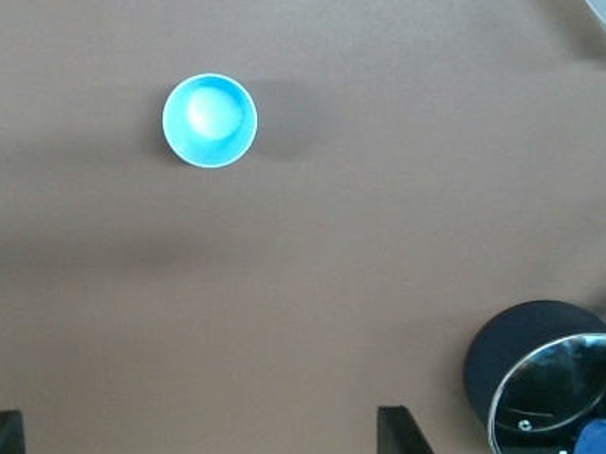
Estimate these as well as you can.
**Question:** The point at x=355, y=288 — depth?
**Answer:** 62.0 centimetres.

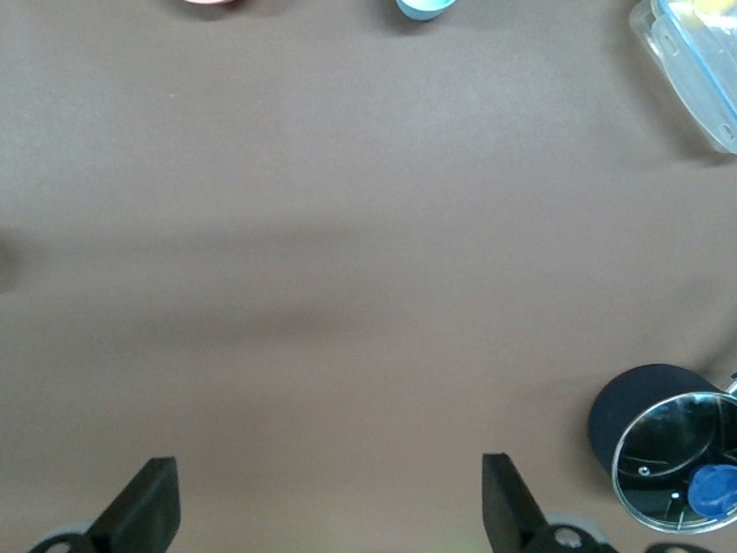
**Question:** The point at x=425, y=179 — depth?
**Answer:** 57.3 centimetres.

